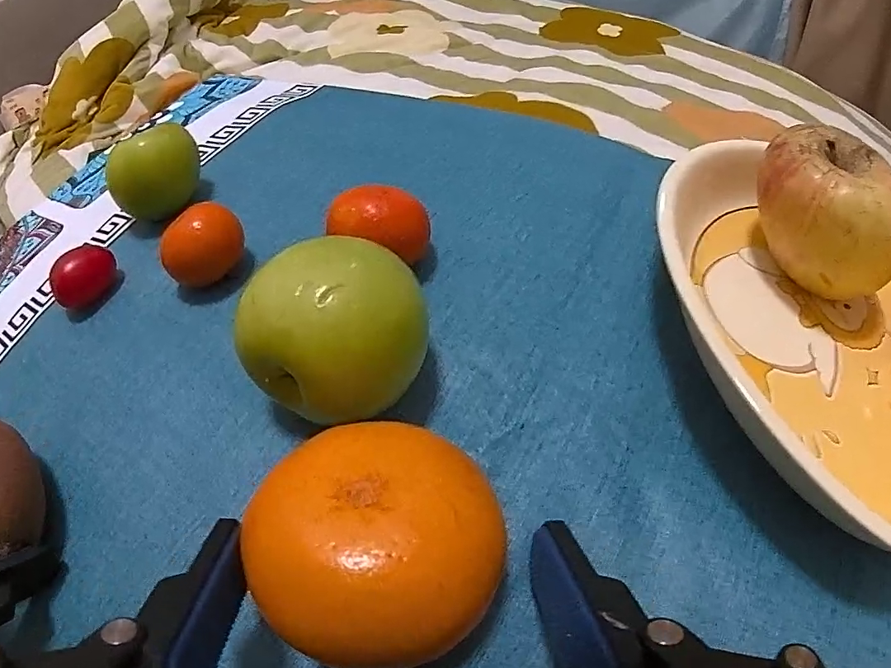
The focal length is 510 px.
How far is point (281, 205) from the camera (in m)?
0.227
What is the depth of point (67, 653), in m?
0.064
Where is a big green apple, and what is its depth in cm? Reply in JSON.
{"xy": [330, 326], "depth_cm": 12.2}
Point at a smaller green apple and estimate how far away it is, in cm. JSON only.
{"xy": [153, 169], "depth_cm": 20.7}
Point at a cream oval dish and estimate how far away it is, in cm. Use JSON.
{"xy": [792, 449], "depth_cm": 9.3}
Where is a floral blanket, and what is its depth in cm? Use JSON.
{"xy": [305, 37], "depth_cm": 84.7}
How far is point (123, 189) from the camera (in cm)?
21.0
